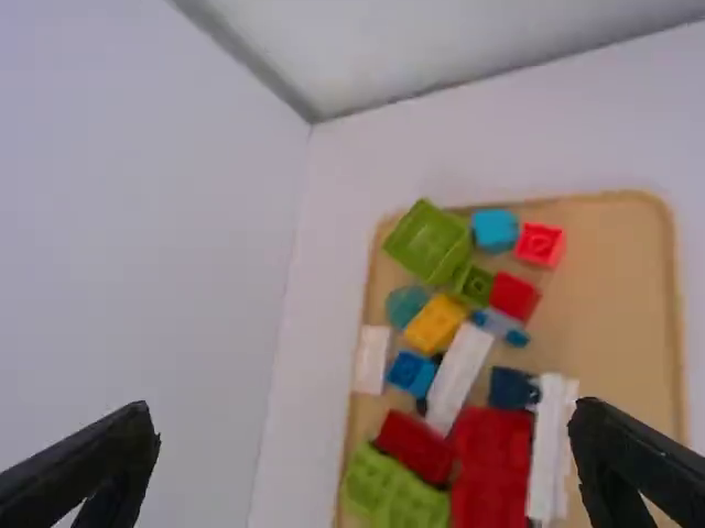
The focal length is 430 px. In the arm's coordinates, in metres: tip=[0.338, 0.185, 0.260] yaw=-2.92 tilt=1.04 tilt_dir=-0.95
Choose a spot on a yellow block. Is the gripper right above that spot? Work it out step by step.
Yellow block: pixel (436, 323)
Where the gripper would land: (582, 461)
Gap right in the picture ≈ -0.093 m
Gap up in the picture ≈ 0.115 m
Picture right, in the arm's axes = (cos(yaw), sin(yaw)) = (cos(-2.92), sin(-2.92)) = (-0.976, -0.220)
Picture up, in the arm's axes = (-sin(yaw), cos(yaw)) = (0.220, -0.976)
Move = gap right × picture right + gap up × picture up = -0.093 × (-0.976, -0.220) + 0.115 × (0.220, -0.976) = (0.116, -0.092) m
Target = tip + move = (0.338, 0.185) + (0.116, -0.092) = (0.454, 0.093) m
Distance to move = √(0.116² + (-0.092)²) = 0.148 m
Lined up (within 0.02 m)? 0.148 ≥ 0.02, so no
